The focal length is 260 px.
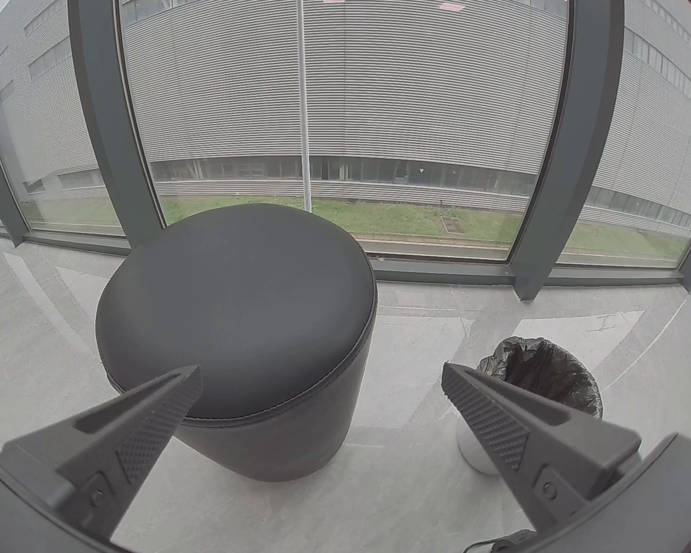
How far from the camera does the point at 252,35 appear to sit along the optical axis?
0.48 m

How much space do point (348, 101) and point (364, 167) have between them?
20.5cm

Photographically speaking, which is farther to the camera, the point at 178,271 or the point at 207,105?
the point at 207,105

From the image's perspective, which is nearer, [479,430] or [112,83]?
[479,430]

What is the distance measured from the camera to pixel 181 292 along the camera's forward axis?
0.22 metres

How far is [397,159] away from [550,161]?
1.685 feet

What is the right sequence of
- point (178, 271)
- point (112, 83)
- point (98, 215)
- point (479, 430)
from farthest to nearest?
point (98, 215), point (112, 83), point (178, 271), point (479, 430)

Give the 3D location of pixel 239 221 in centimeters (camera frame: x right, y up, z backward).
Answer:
(-13.8, 7.0, -31.1)

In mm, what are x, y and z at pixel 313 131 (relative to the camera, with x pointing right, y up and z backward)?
(-88, 423, -672)

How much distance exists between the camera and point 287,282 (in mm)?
237

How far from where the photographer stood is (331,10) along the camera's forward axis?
44.3cm

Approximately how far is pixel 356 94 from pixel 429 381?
2.595 feet

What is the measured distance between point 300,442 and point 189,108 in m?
0.90

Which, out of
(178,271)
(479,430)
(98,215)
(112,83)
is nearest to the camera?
(479,430)

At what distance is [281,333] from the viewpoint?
19.9cm

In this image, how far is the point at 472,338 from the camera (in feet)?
2.44

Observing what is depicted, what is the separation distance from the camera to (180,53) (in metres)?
0.49

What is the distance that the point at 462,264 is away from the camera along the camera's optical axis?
933 millimetres

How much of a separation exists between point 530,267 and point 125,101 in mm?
1513

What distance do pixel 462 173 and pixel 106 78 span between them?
1180 mm

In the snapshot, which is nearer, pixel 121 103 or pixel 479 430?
pixel 479 430

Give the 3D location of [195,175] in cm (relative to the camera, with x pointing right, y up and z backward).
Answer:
(-53.2, 34.9, -76.7)

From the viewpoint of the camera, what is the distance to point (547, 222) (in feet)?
2.31
